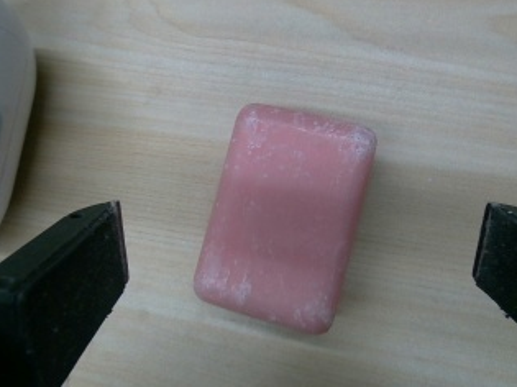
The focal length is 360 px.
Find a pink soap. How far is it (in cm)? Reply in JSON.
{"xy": [286, 217], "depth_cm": 12.4}
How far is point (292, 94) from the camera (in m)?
0.159
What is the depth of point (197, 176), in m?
0.162
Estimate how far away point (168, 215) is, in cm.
16.3
